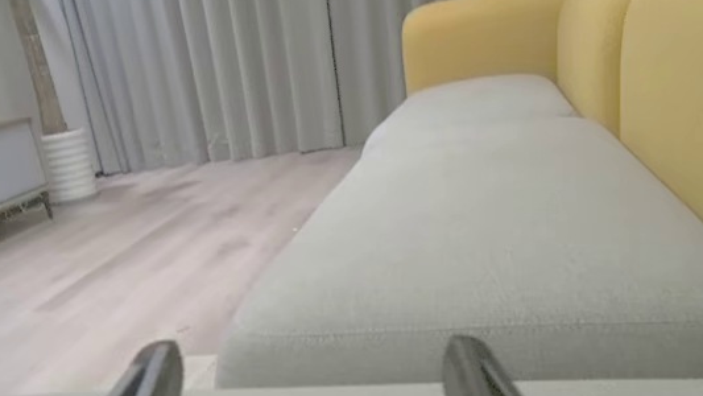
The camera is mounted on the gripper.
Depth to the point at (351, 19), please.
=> Maybe 381.6 cm.
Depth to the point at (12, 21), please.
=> Maybe 357.8 cm.
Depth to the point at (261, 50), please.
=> Maybe 393.8 cm.
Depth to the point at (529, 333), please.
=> Maybe 60.4 cm.
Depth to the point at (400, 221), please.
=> Maybe 88.6 cm.
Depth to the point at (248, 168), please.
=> Maybe 373.5 cm.
